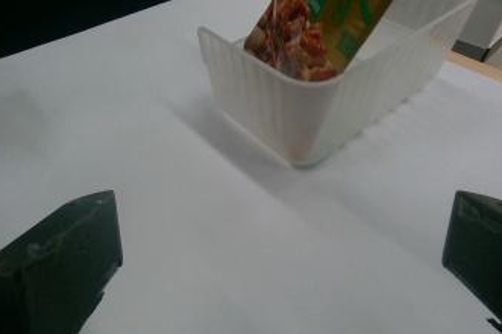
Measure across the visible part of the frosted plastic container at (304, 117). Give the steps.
Real size ≈ 22.6 cm
Opposite edges: (217, 101), (438, 70)
Size in pixels = √((438 - 217)² + (101 - 70)²) = 223 px
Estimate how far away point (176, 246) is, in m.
0.239
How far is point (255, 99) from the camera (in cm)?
25.3
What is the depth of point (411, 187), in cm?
26.5
